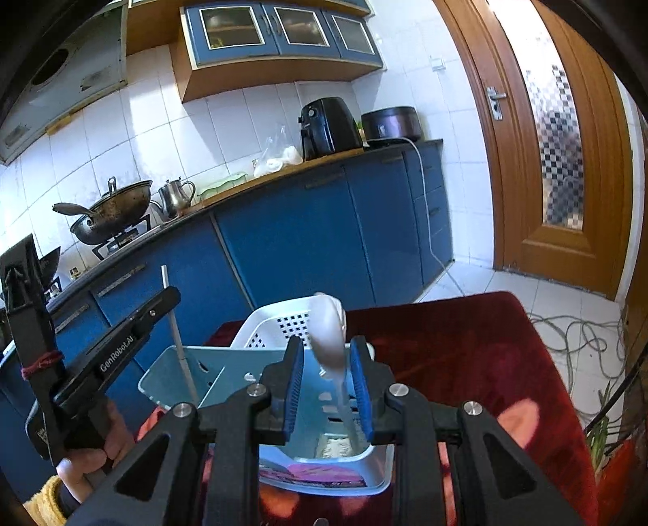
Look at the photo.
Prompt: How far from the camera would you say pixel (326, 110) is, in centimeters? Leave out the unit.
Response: 88.0

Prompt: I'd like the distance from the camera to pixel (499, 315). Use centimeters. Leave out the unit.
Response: 28.7

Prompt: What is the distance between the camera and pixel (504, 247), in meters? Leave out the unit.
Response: 1.144

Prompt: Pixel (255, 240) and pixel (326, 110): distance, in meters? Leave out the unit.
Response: 0.687

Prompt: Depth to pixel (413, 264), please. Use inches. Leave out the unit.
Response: 46.2

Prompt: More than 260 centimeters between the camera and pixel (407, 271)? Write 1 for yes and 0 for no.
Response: 0

